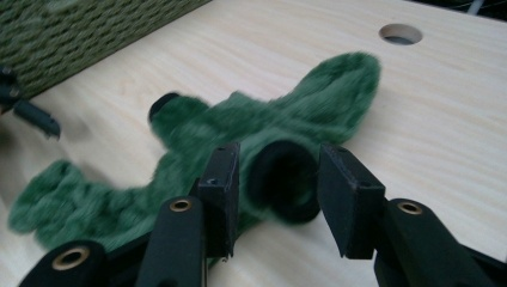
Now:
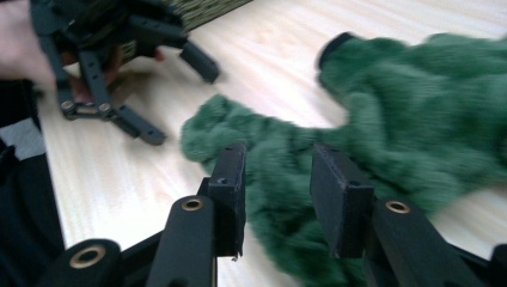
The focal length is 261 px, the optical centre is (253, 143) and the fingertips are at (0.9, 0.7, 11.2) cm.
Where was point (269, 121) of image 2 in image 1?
[89, 188]
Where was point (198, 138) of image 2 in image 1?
[19, 214]
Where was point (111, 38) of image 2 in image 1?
out of view
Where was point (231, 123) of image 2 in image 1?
[57, 193]
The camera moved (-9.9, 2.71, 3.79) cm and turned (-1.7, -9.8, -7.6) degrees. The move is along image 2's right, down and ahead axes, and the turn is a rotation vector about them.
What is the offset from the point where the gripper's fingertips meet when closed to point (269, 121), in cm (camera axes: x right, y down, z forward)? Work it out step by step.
Match in image 1: (89, 188)
Lens distortion: small
With the camera's turn undone = (89, 188) rotated by (1.7, 9.8, 7.6) degrees = (143, 159)
Disparity in x = 143 − 269 = -126 px
Pixels from centre = 143 − 253 = -110 px
Depth = (focal length × move right − pixels from centre × move ahead) / disparity = (261 × (-9.9) − (-110) × 3.79) / (-126) = (-2583.9 − (-416.9)) / (-126) = -2167 / (-126) = 17.2 cm
Right of the camera = (x − centre x) × depth / focal length = (269 − 253) × 17.2 / 261 = 1.1 cm
Down from the camera = (y − centre y) × depth / focal length = (121 − 143) × 17.2 / 261 = -1.4 cm
From the fingertips = (right, down, depth) − fingertips = (1.1, -1.4, 17.2) − (0.9, 0.7, 11.2) = (0.2, -2.1, 6.0) cm
Between the fingers? no
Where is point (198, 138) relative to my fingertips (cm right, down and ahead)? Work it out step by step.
Match in image 1: (19, 214)
Lens distortion: small
With the camera's turn undone = (19, 214) rotated by (1.7, 9.8, 7.6) degrees = (85, 173)
Disparity in x = 85 − 198 = -113 px
Pixels from centre = 85 − 253 = -168 px
Depth = (focal length × move right − pixels from centre × move ahead) / disparity = (261 × (-9.9) − (-168) × 3.79) / (-113) = (-2583.9 − (-636.72)) / (-113) = -1947.18 / (-113) = 17.2 cm
Right of the camera = (x − centre x) × depth / focal length = (198 − 253) × 17.2 / 261 = -3.6 cm
Down from the camera = (y − centre y) × depth / focal length = (138 − 143) × 17.2 / 261 = -0.3 cm
From the fingertips = (right, down, depth) − fingertips = (-3.6, -0.3, 17.2) − (0.9, 0.7, 11.2) = (-4.5, -1.0, 6.0) cm
Between the fingers? no
